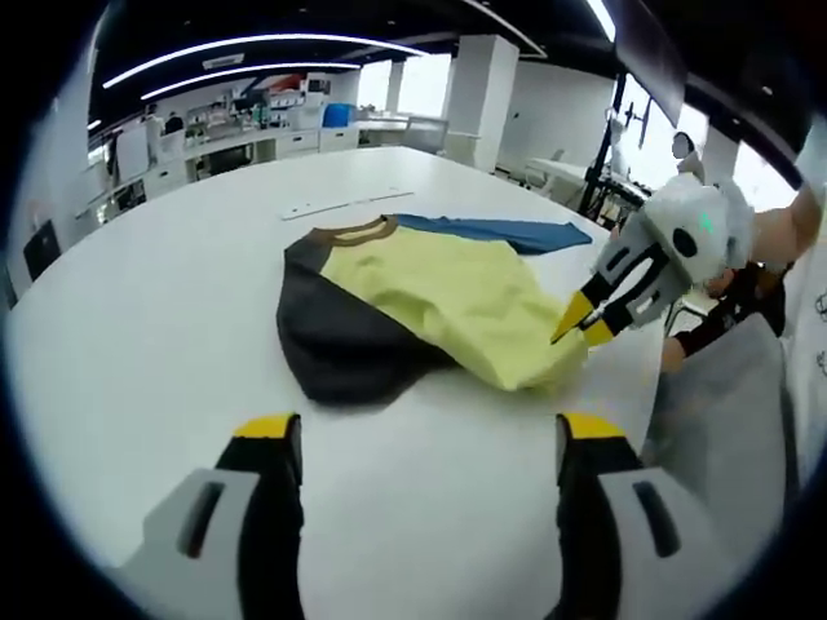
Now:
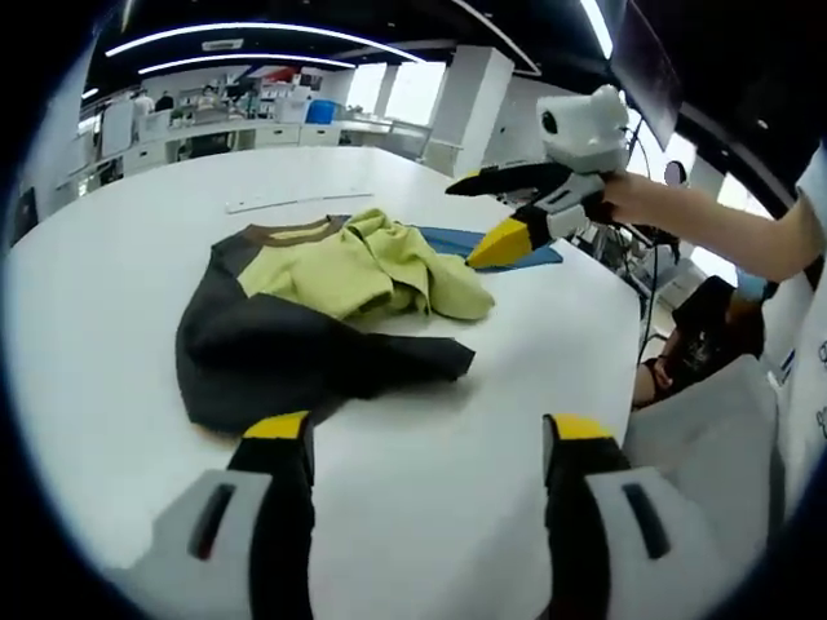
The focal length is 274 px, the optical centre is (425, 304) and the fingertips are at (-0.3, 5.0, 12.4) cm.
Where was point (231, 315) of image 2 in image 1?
[324, 307]
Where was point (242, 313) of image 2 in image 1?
[333, 304]
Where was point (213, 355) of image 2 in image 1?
[317, 341]
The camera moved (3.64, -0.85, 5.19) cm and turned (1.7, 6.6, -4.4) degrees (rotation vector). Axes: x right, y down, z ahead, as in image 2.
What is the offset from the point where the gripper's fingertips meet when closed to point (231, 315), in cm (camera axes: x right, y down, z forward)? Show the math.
In image 1: (324, 307)
Lens distortion: too large to triangulate
Depth by eye ≈ 16.1 cm
Right of the camera ≈ -14.0 cm
Down from the camera ≈ 0.8 cm
Offset = (right, down, depth) − fingertips = (-14.0, 0.8, 16.1) − (-0.3, 5.0, 12.4) = (-13.7, -4.2, 3.7) cm
Would the fingertips close on that exact spot? no
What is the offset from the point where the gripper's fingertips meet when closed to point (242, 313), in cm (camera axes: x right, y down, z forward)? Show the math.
In image 1: (333, 304)
Lens distortion: too large to triangulate
Depth by eye ≈ 16.2 cm
Right of the camera ≈ -13.0 cm
Down from the camera ≈ 0.6 cm
Offset = (right, down, depth) − fingertips = (-13.0, 0.6, 16.2) − (-0.3, 5.0, 12.4) = (-12.7, -4.4, 3.8) cm
Would the fingertips close on that exact spot? no
